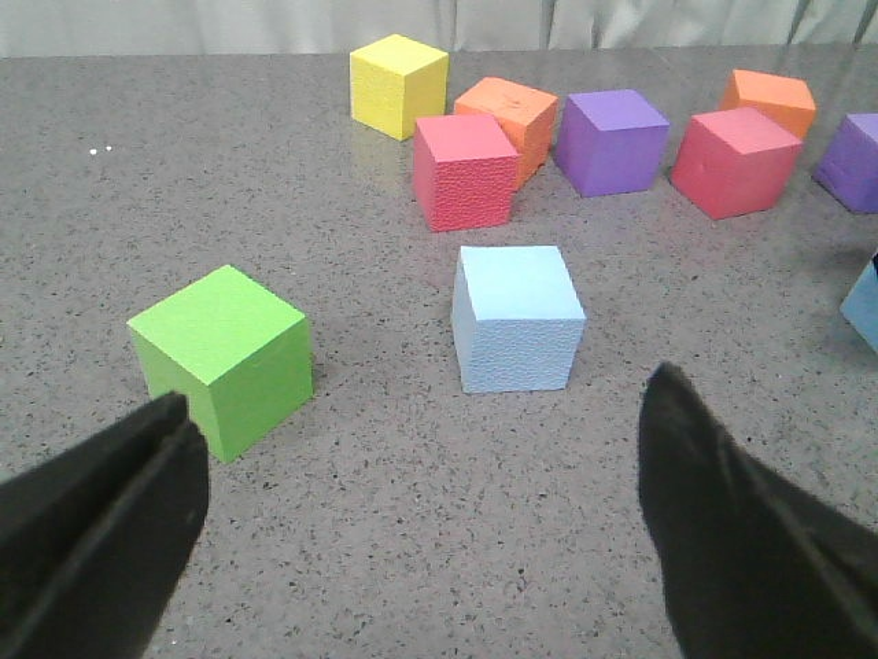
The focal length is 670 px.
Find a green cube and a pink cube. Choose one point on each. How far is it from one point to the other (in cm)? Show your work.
Green cube: at (224, 343), depth ≈ 31.5 cm
Pink cube: at (464, 157), depth ≈ 45.7 cm
Offset in the image plane ≈ 16.6 cm
Depth offset = 45.7 − 31.5 = 14.2 cm
Total distance = √(offset in the image plane² + depth offset²) = √(16.6² + 14.2²) = 21.8 cm
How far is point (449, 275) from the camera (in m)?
0.458
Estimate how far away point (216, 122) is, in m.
0.583
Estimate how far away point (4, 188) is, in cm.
49.3
